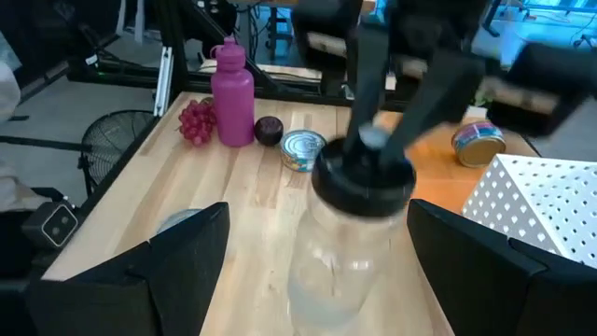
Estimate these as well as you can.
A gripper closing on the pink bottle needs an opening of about 2.7 inches.
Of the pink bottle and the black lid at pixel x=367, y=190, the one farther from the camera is the pink bottle.
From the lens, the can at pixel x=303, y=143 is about 21.7 inches away.
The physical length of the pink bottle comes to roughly 7.6 inches.
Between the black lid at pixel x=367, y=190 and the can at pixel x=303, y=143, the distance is 14.9 inches.
